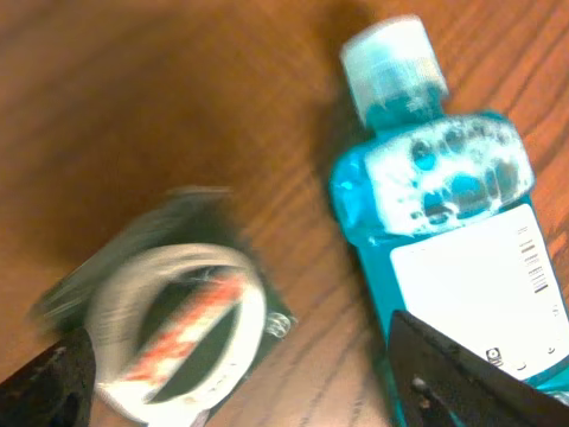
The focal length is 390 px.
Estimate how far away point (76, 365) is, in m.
0.09
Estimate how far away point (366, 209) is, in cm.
14.3
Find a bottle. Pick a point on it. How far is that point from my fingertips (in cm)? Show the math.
Where the fingertips would meet: at (229, 353), depth ≈ 9.5 cm
Bottle: at (432, 184), depth ≈ 13.4 cm
Ahead = object depth - fingertip depth = 13.4 - 9.5 = 3.9 cm
Right of the fingertips ≈ 7.1 cm
Down from the fingertips ≈ -4.4 cm
Distance = √(ahead² + right² + down²) = √(3.9² + 7.1² + (-4.4)²) = 9.2 cm
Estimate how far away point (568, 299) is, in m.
0.17
